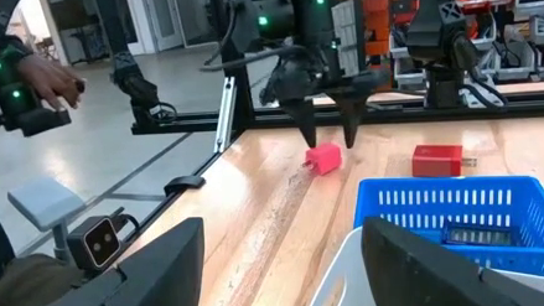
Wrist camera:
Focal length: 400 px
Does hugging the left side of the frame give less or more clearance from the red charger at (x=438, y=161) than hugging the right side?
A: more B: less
A
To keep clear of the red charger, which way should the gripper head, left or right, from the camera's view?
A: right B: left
B
